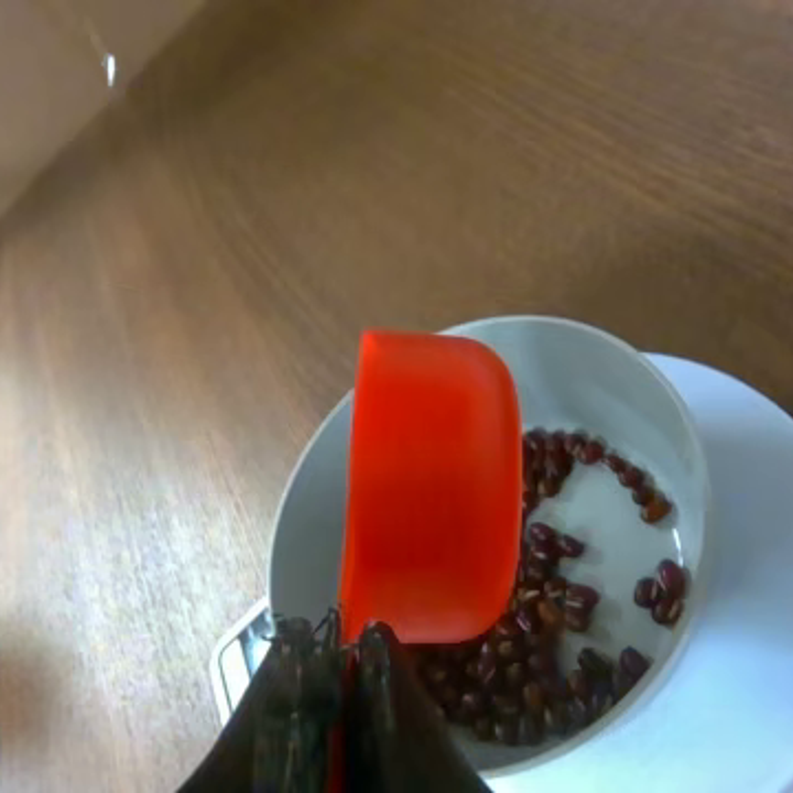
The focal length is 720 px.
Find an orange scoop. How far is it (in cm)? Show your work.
Location: (435, 428)
Opposite edges: (349, 485), (518, 497)
Span in pixels = sqrt((518 - 349)^2 + (497 - 485)^2) = 169 px
Physical span ≈ 2.7 cm
Depth = focal length * physical span / span in pixels = 720 * 2.7 / 169 = 11.5 cm
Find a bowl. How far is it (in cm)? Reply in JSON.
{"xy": [591, 388], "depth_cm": 20.0}
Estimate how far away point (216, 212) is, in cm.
53.7
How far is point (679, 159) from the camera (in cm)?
30.5
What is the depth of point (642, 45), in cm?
35.6
